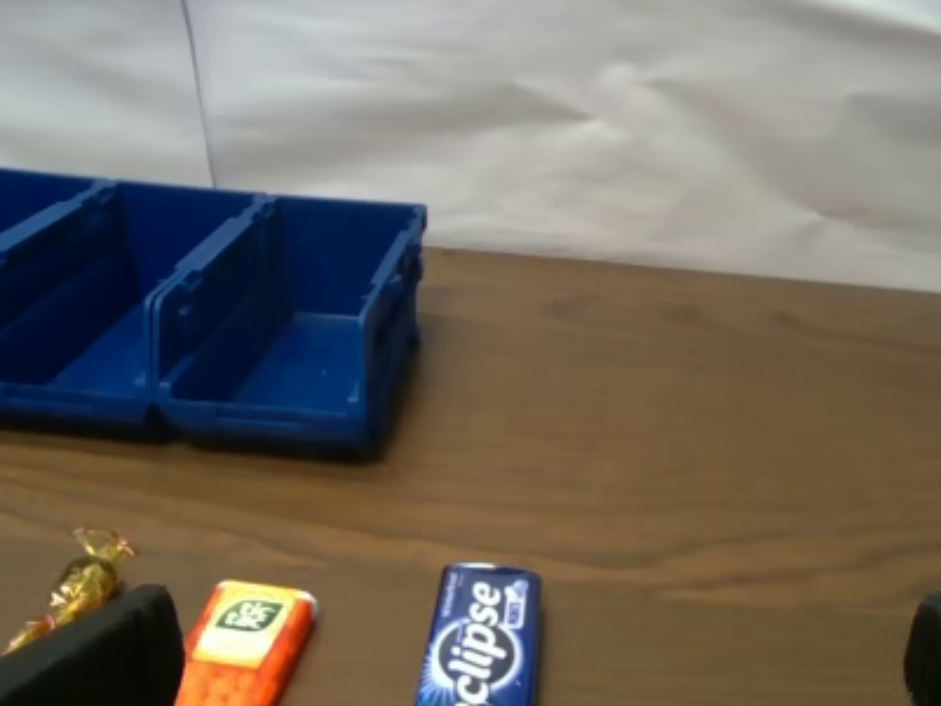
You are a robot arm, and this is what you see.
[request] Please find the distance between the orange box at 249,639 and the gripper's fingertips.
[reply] 21.3 cm.
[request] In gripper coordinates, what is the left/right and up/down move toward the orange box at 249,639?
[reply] Left by 10.8 cm, down by 14.2 cm.
